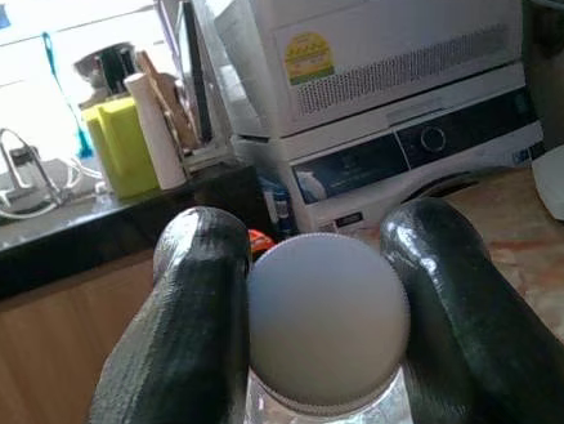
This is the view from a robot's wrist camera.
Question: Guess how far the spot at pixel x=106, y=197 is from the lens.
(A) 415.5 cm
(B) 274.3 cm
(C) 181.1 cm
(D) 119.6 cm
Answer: (D)

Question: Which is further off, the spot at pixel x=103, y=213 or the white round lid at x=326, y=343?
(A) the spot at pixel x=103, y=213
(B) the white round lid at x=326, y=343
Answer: (A)

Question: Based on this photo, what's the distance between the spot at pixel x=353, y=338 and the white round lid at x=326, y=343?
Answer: 0.4 cm.

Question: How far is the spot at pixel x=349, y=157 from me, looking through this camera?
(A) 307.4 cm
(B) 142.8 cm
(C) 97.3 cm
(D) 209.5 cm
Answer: (C)

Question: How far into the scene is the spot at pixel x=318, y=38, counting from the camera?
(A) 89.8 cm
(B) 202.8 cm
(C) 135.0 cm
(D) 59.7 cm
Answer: (A)

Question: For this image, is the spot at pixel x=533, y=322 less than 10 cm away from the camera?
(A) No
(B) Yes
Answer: (B)

